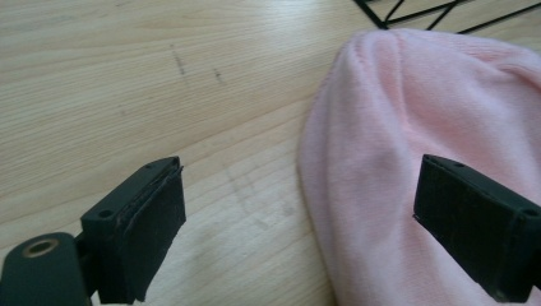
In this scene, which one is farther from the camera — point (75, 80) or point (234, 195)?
point (75, 80)

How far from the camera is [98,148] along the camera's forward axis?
6.12 inches

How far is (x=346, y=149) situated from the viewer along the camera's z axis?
0.496 ft

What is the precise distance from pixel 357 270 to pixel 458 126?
112mm

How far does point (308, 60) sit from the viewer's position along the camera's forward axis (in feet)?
0.661

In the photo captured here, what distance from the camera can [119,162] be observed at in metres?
0.153

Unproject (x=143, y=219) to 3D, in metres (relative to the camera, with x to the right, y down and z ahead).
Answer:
(-0.033, 0.017, 0.071)

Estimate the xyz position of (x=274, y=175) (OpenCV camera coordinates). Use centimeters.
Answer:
(0.2, 1.3, 15.9)

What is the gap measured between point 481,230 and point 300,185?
0.094 metres

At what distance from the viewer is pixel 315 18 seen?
0.223 metres

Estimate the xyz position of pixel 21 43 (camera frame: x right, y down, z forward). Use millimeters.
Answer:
(-167, -73, 184)

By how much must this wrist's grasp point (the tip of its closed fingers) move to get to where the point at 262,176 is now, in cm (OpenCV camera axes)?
(-1.5, 0.6, 4.4)

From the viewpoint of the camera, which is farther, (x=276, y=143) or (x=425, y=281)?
(x=276, y=143)

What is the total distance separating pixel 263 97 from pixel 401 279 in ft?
0.424

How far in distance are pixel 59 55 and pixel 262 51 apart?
0.445 feet

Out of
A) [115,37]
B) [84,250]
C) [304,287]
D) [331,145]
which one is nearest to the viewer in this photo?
[84,250]

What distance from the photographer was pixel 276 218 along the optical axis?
0.147 metres

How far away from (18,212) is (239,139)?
117 millimetres

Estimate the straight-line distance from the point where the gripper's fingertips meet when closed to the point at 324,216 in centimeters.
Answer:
4.9

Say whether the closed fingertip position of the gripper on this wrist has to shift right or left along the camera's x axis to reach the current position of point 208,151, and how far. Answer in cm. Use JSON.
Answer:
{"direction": "left", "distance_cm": 4.6}

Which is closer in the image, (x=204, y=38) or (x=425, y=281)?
(x=425, y=281)

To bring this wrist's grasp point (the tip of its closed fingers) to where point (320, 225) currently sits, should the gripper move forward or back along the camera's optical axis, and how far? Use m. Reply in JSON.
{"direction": "forward", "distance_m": 0.034}

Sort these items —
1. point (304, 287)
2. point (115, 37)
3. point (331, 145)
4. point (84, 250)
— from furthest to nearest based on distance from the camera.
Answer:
point (115, 37) → point (331, 145) → point (304, 287) → point (84, 250)

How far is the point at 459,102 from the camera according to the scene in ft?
0.563

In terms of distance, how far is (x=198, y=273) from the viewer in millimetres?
132

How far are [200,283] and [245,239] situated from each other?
1.14 inches

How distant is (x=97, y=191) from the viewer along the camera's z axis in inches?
5.69
